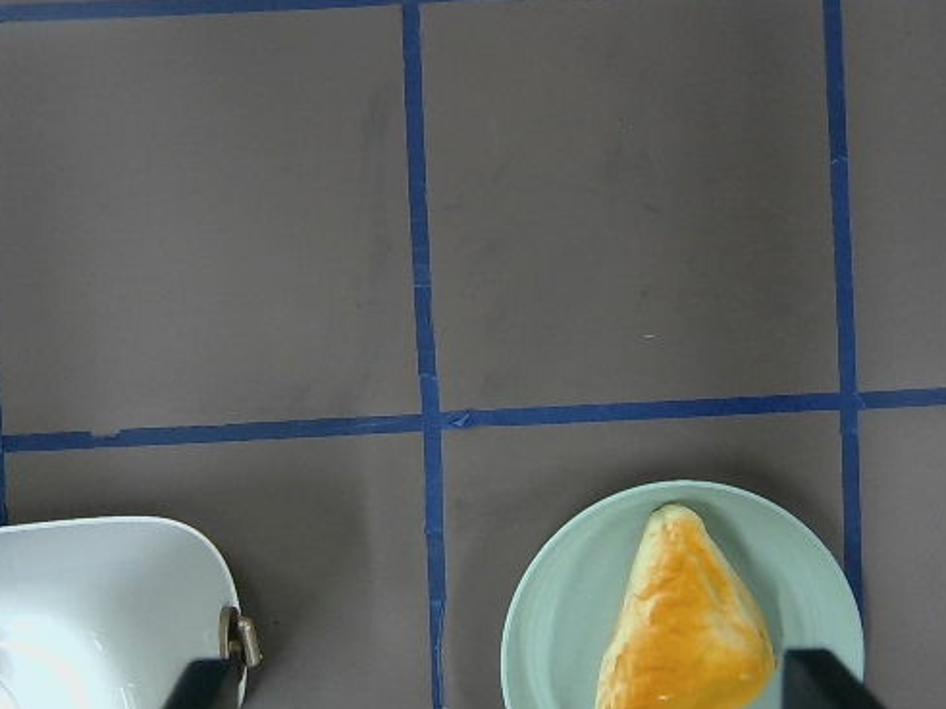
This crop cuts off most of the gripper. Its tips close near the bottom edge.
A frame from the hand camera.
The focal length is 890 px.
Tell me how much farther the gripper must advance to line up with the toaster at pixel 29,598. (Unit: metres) 0.193
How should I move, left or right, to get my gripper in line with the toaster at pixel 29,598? left
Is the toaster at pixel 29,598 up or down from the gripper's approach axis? down
